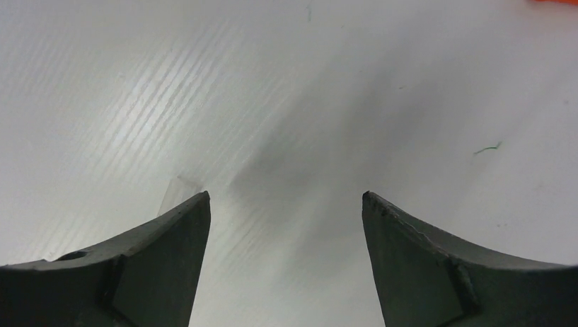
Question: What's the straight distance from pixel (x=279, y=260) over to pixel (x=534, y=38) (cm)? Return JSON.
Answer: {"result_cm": 18.8}

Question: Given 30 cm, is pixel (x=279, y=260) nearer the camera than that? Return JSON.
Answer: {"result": true}

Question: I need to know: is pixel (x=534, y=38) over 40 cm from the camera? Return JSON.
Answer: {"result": false}

